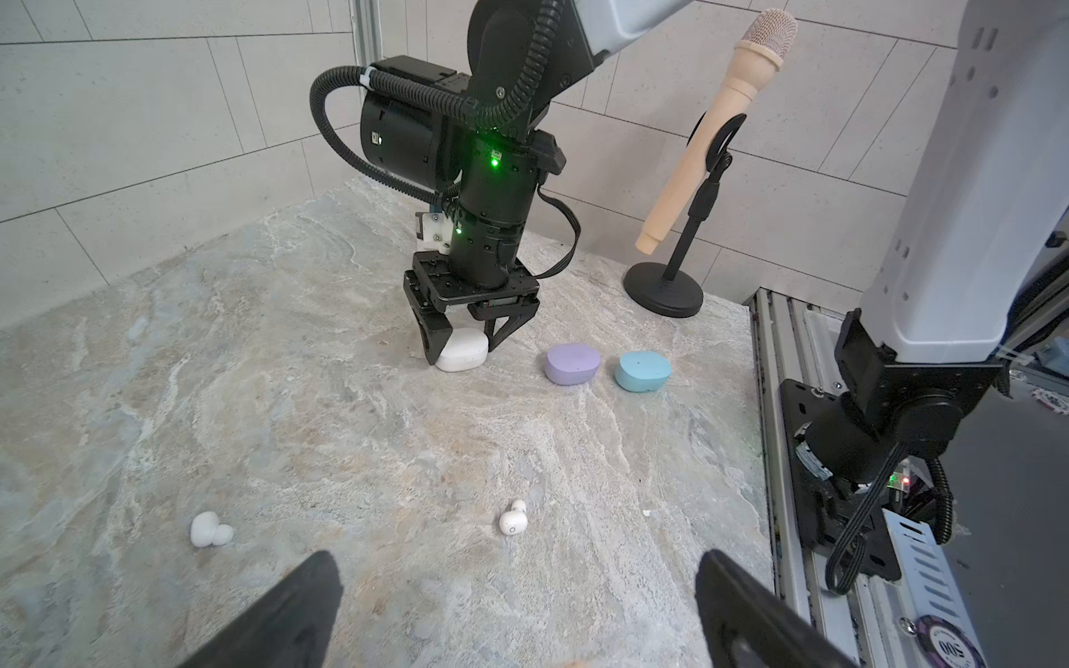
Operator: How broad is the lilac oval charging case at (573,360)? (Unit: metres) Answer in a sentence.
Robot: A grasp on the lilac oval charging case at (573,360) requires a jaw opening of about 0.058 metres.
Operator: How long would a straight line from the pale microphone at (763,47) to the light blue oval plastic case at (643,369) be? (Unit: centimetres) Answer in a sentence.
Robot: The actual distance between the pale microphone at (763,47) and the light blue oval plastic case at (643,369) is close to 31.0 centimetres.
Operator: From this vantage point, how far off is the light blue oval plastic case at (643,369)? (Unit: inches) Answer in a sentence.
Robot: From where the picture was taken, the light blue oval plastic case at (643,369) is about 15.8 inches away.
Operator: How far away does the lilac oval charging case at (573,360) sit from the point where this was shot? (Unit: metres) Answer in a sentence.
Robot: From where the picture was taken, the lilac oval charging case at (573,360) is about 0.396 metres away.
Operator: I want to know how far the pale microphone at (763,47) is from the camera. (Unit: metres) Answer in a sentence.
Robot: From the lens, the pale microphone at (763,47) is about 0.357 metres away.
